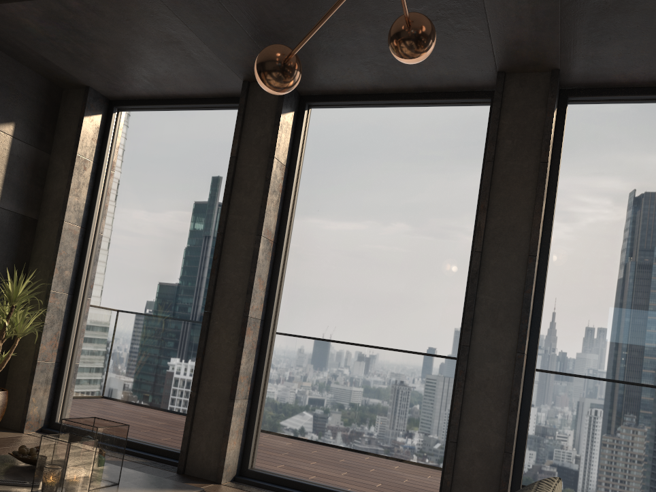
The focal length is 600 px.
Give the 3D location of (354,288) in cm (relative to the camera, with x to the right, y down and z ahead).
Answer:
(20, 31, 439)

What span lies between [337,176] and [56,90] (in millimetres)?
2734

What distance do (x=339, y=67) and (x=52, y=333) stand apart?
10.6 ft

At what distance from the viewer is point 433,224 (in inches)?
169

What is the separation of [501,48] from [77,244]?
12.4 feet

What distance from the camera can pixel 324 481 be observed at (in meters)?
4.14

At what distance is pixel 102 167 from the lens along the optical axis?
546 centimetres

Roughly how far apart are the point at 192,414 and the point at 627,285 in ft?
10.1

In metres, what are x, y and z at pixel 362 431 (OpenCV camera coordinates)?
(0.24, 1.31, 4.13)

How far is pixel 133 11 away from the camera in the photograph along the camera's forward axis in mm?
4026

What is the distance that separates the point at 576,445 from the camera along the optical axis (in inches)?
143

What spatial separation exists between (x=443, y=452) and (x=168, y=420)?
7.22 feet

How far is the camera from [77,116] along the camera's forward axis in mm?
5385

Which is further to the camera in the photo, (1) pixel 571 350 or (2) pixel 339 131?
(2) pixel 339 131

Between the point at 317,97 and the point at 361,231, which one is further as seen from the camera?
the point at 317,97

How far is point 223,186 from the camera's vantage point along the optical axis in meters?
5.00

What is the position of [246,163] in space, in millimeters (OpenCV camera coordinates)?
(-618, -621, 4641)

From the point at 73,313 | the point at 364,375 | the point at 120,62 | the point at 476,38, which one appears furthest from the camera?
the point at 73,313

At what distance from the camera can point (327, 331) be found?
4.39 metres

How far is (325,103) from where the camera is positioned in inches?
189

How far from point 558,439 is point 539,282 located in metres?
1.00

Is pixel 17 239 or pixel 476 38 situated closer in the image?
pixel 476 38

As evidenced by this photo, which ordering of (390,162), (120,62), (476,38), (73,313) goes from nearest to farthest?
(476,38) → (390,162) → (120,62) → (73,313)
